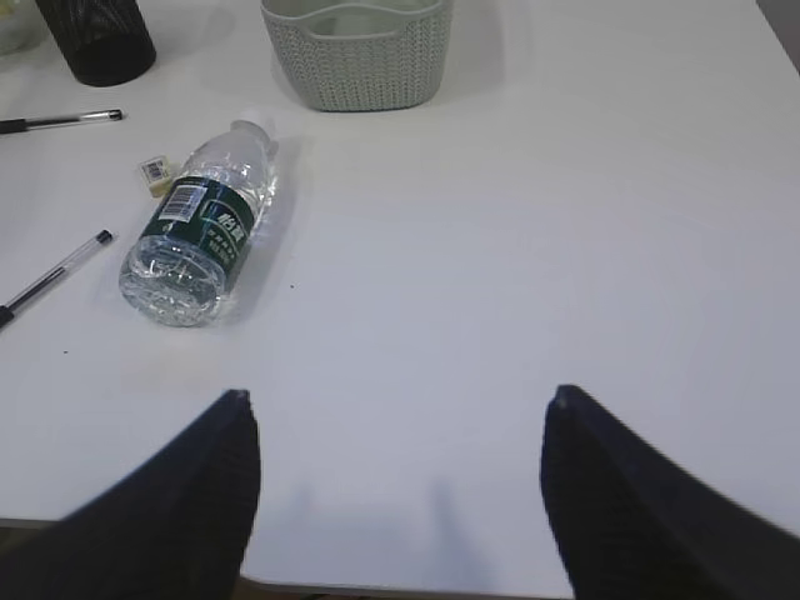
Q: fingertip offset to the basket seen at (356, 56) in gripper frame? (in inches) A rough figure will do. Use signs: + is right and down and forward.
(-1, -1, 16)

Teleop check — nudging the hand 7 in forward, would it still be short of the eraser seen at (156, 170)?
yes

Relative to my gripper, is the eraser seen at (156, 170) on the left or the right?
left

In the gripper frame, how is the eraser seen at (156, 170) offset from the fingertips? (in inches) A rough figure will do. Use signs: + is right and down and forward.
(-7, 2, 15)

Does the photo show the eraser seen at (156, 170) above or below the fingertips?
above

